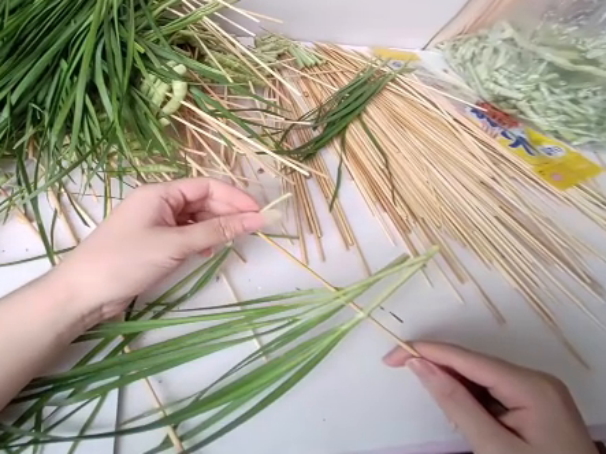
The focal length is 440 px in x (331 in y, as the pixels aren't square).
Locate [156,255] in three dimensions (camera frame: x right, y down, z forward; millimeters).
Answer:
(-75, 20, 229)

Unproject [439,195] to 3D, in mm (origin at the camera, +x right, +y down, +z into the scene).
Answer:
(126, -43, 450)

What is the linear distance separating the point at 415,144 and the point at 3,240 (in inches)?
15.93

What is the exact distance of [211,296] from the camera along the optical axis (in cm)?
32.9

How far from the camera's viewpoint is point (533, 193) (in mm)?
491

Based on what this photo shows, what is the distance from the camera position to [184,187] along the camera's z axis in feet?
0.852

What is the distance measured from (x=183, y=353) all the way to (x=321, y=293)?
9.4 centimetres

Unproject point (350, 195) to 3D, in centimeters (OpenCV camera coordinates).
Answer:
(4.2, -4.0, 42.4)

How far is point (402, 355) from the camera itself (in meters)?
0.322

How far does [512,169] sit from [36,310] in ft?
1.536

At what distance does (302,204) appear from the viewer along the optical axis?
1.320ft

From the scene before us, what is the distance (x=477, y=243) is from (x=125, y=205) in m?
0.318

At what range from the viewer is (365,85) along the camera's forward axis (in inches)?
19.86

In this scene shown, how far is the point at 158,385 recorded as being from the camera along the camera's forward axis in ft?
0.969

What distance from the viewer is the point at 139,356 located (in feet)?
0.914

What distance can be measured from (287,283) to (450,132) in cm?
29.9

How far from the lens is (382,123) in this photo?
487mm
